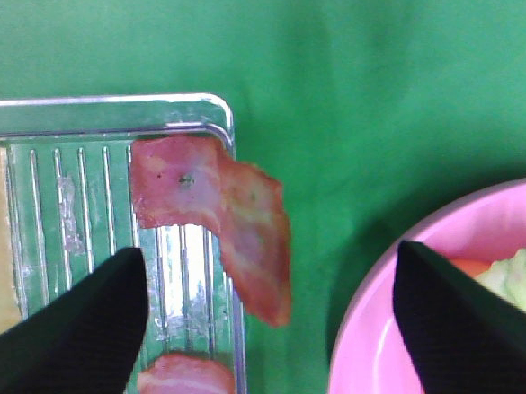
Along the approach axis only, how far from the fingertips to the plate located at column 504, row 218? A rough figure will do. 3 in
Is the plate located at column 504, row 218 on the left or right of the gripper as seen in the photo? Right
